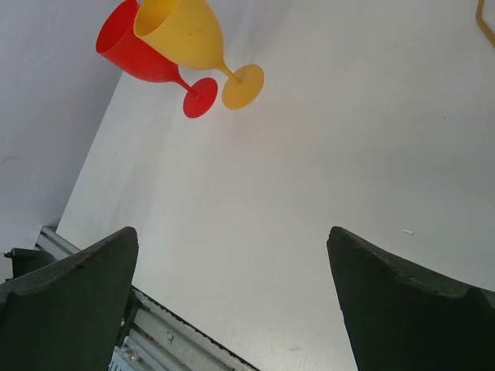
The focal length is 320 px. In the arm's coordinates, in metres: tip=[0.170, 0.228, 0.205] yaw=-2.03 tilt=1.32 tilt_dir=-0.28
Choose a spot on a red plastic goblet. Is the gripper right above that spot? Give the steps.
Red plastic goblet: pixel (128, 52)
Going straight down, the gripper lands at: (353, 277)
Gap right in the picture ≈ -0.197 m
Gap up in the picture ≈ 0.271 m
Picture right, in the arm's axes = (cos(yaw), sin(yaw)) = (cos(-2.03), sin(-2.03)) = (-0.443, -0.896)
Picture up, in the arm's axes = (-sin(yaw), cos(yaw)) = (0.896, -0.443)
Move = gap right * picture right + gap up * picture up = -0.197 * (-0.443, -0.896) + 0.271 * (0.896, -0.443) = (0.330, 0.056) m
New position = tip + move = (0.170, 0.228) + (0.330, 0.056) = (0.500, 0.284) m
Length of the move = sqrt(0.330^2 + 0.056^2) = 0.335 m
Lined up (within 0.02 m)? 0.335 >= 0.02, so no
